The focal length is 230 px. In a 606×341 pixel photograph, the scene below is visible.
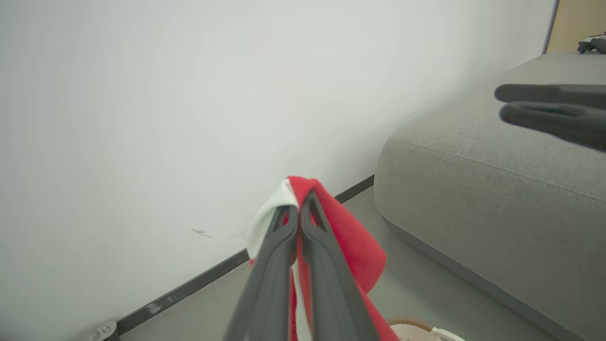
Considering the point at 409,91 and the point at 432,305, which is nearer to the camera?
the point at 432,305

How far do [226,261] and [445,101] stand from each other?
1.123 meters

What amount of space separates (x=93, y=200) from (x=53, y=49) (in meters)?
0.303

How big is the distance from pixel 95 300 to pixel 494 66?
187.6cm

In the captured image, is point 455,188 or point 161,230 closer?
point 455,188

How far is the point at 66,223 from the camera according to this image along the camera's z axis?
0.482m

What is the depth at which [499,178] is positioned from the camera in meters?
0.385

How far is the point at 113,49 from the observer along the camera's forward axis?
0.434 metres

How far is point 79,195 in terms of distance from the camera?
1.577ft

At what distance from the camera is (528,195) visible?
35.2 cm

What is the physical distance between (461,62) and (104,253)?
1.445 meters

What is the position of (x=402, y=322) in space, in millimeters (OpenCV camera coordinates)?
(166, 262, 381)

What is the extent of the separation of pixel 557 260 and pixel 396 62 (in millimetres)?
707

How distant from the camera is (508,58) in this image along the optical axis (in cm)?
124.1

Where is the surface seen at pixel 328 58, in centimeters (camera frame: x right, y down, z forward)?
(7.5, -30.9, 67.4)

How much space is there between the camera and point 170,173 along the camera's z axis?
562 mm

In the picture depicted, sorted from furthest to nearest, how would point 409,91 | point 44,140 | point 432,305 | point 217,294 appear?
point 409,91
point 217,294
point 432,305
point 44,140

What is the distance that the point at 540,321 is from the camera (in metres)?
0.401

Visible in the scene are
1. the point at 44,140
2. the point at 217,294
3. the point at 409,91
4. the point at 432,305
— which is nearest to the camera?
the point at 44,140

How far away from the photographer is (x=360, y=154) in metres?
0.887

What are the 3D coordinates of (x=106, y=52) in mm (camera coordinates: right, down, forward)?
(-375, -217, 430)

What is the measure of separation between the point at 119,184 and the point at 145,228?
0.428 ft

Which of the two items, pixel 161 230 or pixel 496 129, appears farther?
pixel 161 230
